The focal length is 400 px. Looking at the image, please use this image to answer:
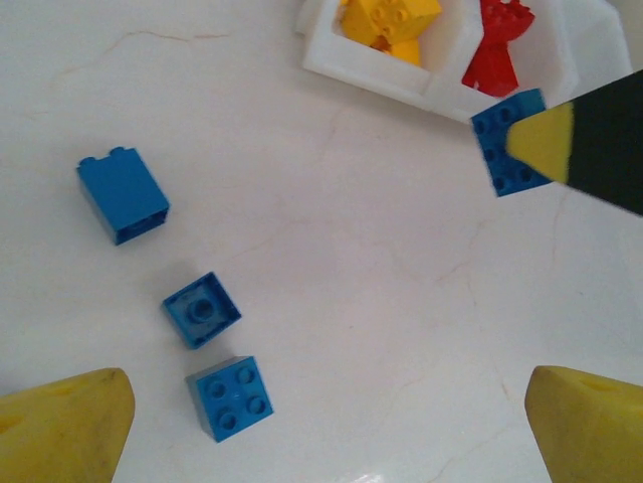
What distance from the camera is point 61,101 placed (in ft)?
0.765

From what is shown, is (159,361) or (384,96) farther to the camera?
(384,96)

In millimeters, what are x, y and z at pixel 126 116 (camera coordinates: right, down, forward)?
(-124, -79, 248)

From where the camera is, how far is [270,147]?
0.949 ft

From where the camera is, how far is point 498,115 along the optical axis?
0.646ft

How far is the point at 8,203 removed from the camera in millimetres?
208

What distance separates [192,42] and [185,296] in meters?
0.185

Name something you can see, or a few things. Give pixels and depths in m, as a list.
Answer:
- table [352,252]: 0.297 m

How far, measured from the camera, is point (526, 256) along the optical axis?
38.6 cm

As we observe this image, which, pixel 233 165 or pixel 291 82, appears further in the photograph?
pixel 291 82

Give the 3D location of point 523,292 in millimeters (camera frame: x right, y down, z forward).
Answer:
(191, 49, 371)

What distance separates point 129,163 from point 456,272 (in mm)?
263

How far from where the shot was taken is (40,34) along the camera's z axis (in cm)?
23.8

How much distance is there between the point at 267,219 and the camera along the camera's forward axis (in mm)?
273

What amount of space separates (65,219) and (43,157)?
3.8cm

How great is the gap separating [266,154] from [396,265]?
131 mm

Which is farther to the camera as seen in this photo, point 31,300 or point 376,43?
point 376,43

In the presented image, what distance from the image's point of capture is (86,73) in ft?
0.800
